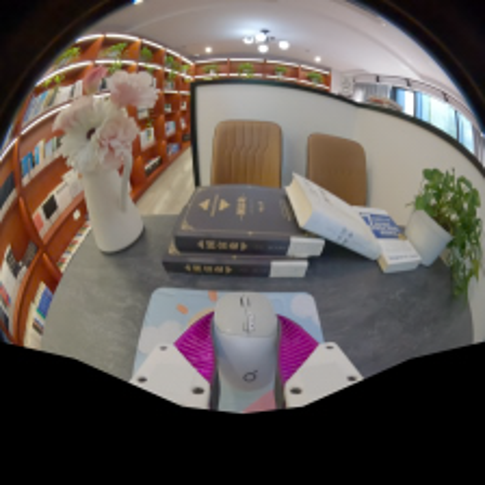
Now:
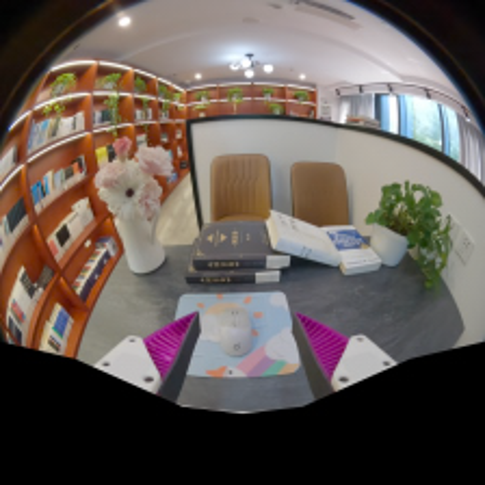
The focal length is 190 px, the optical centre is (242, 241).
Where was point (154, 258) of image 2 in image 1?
[127, 231]
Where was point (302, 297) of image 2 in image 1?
[336, 303]
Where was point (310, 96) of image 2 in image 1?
[324, 79]
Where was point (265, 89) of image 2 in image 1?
[277, 68]
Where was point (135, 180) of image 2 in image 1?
[100, 115]
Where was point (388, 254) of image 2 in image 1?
[427, 251]
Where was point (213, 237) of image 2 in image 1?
[209, 203]
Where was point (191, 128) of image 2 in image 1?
[195, 91]
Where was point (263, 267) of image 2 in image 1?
[282, 254]
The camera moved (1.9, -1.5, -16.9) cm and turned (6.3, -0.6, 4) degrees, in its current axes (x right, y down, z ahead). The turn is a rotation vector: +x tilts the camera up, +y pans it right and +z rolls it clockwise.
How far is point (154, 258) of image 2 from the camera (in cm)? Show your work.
In image 1: (127, 231)
Lens distortion: too large to triangulate
Depth by eye ≈ 50.1 cm
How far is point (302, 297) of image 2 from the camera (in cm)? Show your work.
In image 1: (336, 303)
Lens distortion: too large to triangulate
Depth by eye ≈ 42.1 cm
